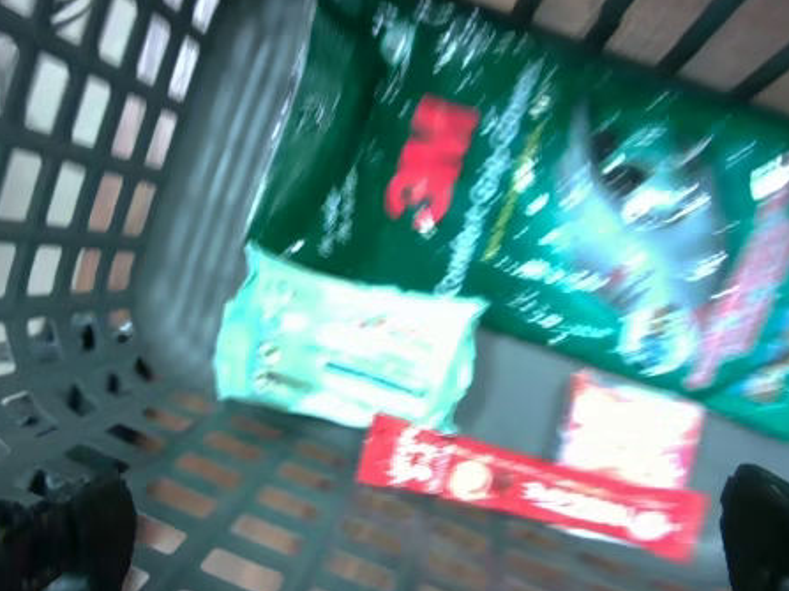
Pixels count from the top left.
> Suppose the glossy green plastic packet seen at (678, 235) were carried across to the other side of the gripper. Would the gripper then be to the left of it, as the camera sees it?
no
> In the image, which direction should the glossy green plastic packet seen at (678, 235) be nudged to increase its distance from the red-and-white crinkled plastic packet seen at (426, 463), left or right?
right
